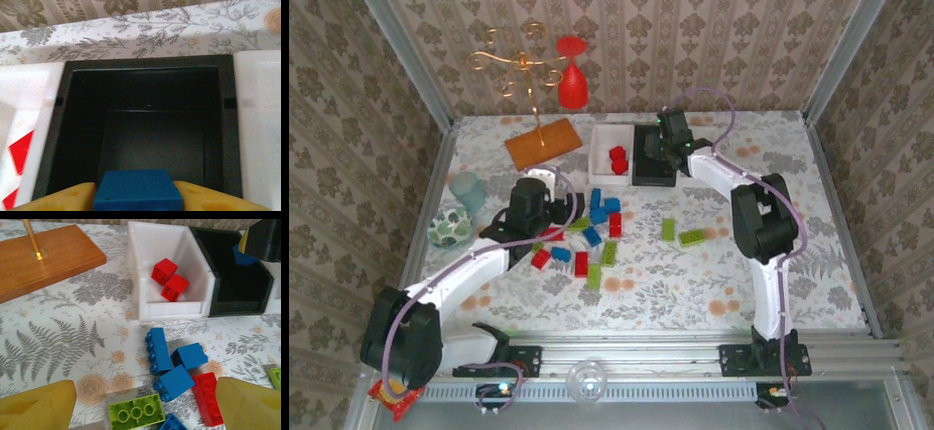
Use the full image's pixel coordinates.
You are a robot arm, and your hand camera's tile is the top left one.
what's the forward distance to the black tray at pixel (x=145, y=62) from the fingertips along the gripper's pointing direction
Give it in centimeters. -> 7.4cm
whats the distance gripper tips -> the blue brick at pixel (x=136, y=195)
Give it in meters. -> 0.022m
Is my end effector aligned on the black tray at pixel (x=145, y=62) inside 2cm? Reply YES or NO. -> NO
